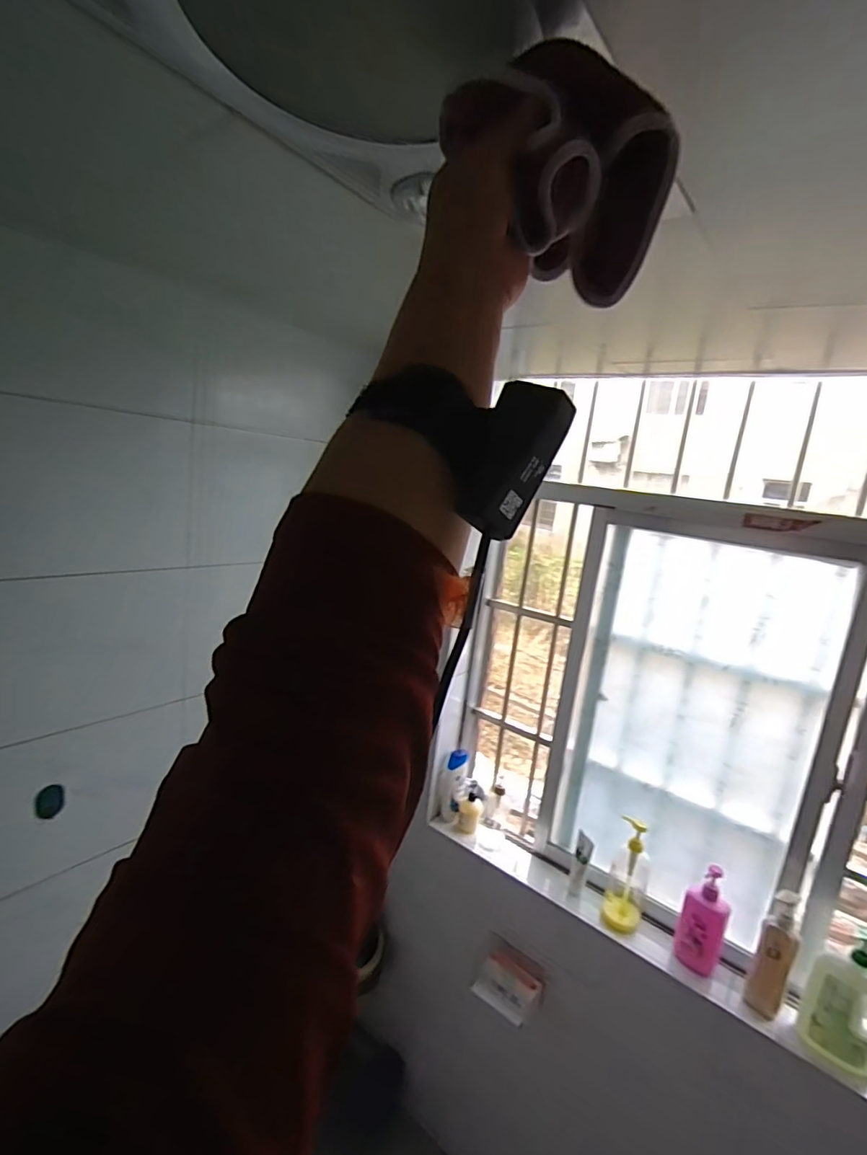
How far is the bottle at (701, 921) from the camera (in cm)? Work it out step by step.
Opposite edges: (717, 865), (691, 971)
True size ≈ 24.3 cm
Size in the image = √((717 − 691)² + (971 − 865)²) = 109 px
Focal length ≈ 540 px
Distance from the camera = focal length × true size ÷ size in the image = 540 × 24.3 ÷ 109 = 120.4 cm
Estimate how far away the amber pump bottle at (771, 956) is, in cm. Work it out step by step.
Opposite edges: (794, 893), (756, 1015)
True size ≈ 26.1 cm
Size in the image = √((794 − 756)² + (1015 − 893)²) = 128 px
Distance from the camera = focal length × true size ÷ size in the image = 540 × 26.1 ÷ 128 = 110.1 cm
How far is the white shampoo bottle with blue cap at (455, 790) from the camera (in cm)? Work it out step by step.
Opposite edges: (458, 749), (447, 822)
True size ≈ 22.1 cm
Size in the image = √((458 − 447)² + (822 − 749)²) = 74 px
Distance from the camera = focal length × true size ÷ size in the image = 540 × 22.1 ÷ 74 = 161.3 cm
